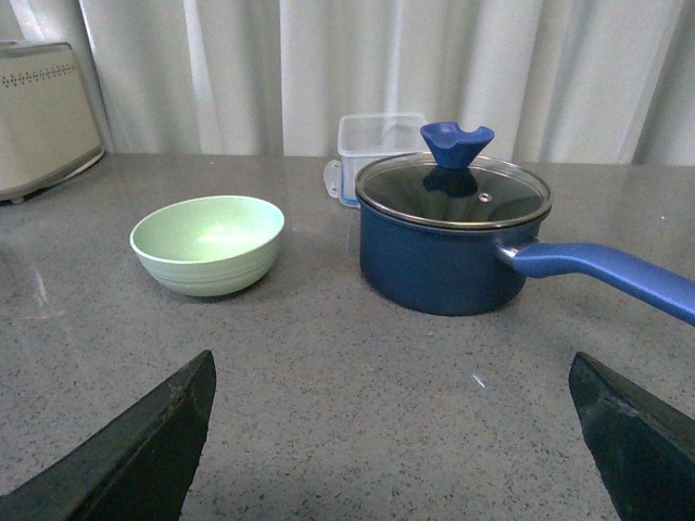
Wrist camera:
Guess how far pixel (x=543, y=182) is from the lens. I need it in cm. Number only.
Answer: 36.8
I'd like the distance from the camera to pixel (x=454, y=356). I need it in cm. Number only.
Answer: 31.9
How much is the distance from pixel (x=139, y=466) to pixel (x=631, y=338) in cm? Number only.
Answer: 37.2
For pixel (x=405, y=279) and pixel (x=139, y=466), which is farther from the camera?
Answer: pixel (x=405, y=279)
